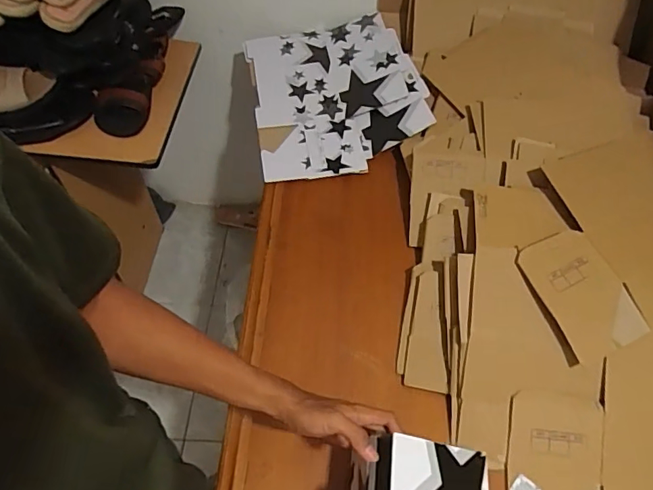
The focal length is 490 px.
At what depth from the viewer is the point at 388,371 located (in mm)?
772

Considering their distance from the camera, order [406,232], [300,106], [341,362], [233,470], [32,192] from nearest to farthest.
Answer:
[32,192]
[233,470]
[341,362]
[406,232]
[300,106]

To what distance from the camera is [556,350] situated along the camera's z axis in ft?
2.356

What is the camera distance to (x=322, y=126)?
41.00 inches

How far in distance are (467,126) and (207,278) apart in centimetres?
112.9

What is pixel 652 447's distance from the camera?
0.694 metres

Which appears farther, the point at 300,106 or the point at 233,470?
the point at 300,106

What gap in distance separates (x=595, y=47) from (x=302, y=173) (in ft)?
2.416

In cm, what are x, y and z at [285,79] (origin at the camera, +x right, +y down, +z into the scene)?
(-9.3, -38.4, 112.1)

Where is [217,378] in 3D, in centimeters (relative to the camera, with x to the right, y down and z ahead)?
(-11.1, 13.6, 51.8)

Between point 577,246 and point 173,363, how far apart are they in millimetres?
628

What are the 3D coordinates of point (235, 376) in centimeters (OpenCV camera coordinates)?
(-9.4, 13.7, 52.8)

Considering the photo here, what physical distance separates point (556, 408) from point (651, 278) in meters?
0.274

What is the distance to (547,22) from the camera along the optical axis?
1042 millimetres

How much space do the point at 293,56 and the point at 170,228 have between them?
3.129ft

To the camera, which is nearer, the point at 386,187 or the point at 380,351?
the point at 380,351

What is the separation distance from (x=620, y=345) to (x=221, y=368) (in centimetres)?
58.0

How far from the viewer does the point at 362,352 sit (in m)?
0.789

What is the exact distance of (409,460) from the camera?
1.749 feet

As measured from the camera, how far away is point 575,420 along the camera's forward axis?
2.295ft

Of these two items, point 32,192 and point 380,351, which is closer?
point 32,192

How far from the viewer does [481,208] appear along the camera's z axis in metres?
0.820

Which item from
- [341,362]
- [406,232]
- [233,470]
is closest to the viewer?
[233,470]
